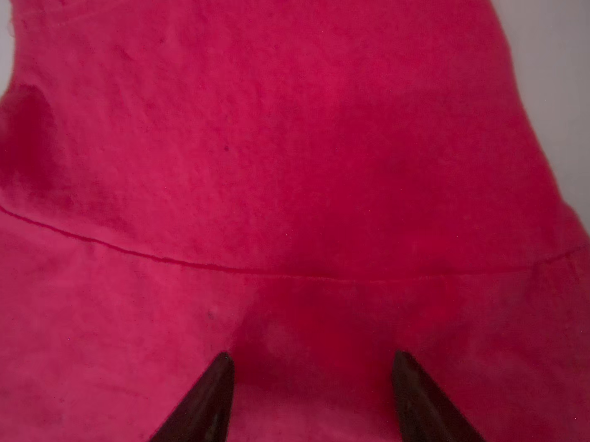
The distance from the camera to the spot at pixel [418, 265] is 0.093 m.
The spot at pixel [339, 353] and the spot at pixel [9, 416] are 0.137 m apart.
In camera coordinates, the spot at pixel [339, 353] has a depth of 0.096 m.
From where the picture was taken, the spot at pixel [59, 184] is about 0.122 m away.
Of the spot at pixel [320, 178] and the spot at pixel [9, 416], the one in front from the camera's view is the spot at pixel [320, 178].
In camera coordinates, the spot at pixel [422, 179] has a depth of 0.095 m.
